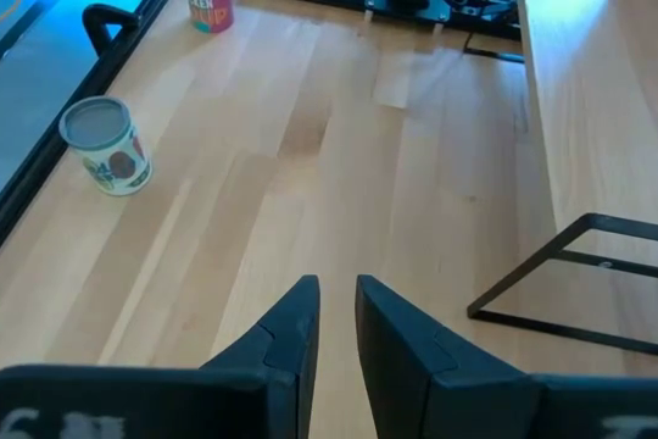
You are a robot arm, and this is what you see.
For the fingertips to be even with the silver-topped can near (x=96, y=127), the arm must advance 29 cm.
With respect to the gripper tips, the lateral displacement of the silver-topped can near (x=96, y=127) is 21 cm to the left.
